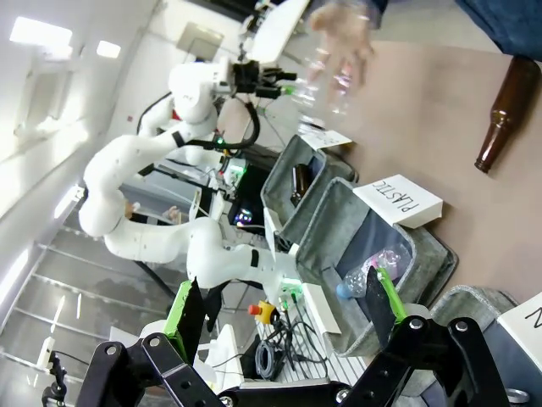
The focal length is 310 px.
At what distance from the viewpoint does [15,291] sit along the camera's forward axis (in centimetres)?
264.4

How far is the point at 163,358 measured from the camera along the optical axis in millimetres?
90

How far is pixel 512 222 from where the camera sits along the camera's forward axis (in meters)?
0.330

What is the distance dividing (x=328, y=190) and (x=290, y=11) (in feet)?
5.963

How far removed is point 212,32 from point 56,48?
331.0 centimetres

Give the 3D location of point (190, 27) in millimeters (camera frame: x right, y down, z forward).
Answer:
(-1391, -3157, 4597)

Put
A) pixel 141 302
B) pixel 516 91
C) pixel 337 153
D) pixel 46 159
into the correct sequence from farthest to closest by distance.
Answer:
pixel 141 302 > pixel 46 159 > pixel 337 153 > pixel 516 91

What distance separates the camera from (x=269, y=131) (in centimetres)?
271.8

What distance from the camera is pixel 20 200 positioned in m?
2.419

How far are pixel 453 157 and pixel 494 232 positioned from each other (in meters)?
0.158

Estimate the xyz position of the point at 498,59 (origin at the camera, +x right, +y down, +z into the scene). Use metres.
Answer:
(0.395, -0.261, 0.387)

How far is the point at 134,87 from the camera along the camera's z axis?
4.749 metres

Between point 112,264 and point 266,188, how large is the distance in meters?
3.491

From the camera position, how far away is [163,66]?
15.662 feet

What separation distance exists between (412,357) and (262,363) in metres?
1.065

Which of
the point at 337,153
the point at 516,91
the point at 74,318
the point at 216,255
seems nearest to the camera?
the point at 516,91

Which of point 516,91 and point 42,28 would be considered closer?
point 516,91

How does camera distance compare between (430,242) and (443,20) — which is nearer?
(430,242)

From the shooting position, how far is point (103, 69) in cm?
346.4

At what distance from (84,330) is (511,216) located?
13.119ft

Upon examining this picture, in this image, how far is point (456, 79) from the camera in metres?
0.474

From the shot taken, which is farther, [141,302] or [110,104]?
[110,104]

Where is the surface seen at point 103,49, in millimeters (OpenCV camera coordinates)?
(-2124, -2032, 3150)
